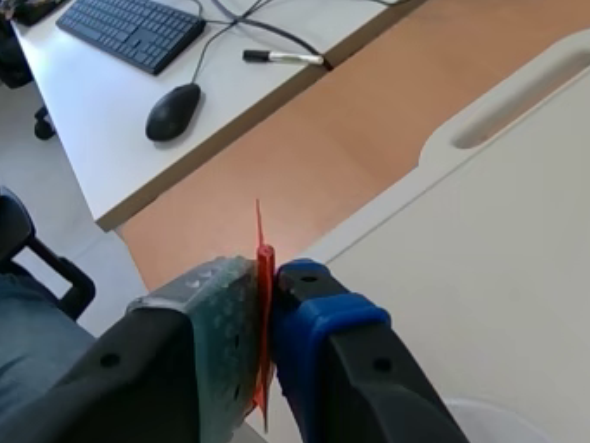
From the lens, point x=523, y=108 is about 378 millimeters away.
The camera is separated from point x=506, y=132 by 358 millimeters.
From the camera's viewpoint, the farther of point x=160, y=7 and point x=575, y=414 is point x=160, y=7.
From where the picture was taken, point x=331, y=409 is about 99 millimeters away.
